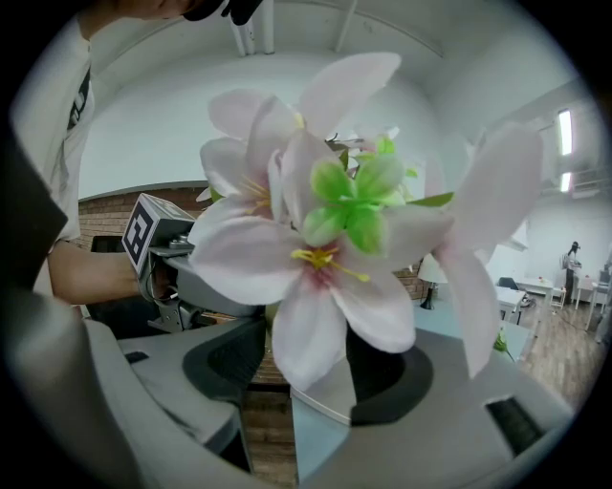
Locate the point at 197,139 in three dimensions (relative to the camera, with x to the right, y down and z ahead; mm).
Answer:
(-620, -591, 603)

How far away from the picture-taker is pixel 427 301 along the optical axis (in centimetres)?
71.9

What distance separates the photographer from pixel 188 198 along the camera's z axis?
28.17 inches

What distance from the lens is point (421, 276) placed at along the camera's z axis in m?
0.74

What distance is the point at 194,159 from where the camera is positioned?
60.3 centimetres

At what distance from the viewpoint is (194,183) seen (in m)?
0.64

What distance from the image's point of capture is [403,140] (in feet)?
2.43

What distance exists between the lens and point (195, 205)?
721mm

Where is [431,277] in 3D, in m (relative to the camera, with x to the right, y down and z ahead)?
(0.734, 0.202, 0.672)

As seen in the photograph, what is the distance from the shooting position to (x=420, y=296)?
883 mm

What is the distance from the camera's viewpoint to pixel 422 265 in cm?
76.7

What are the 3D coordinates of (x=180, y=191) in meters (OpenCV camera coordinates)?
(-0.787, -0.323, 0.707)
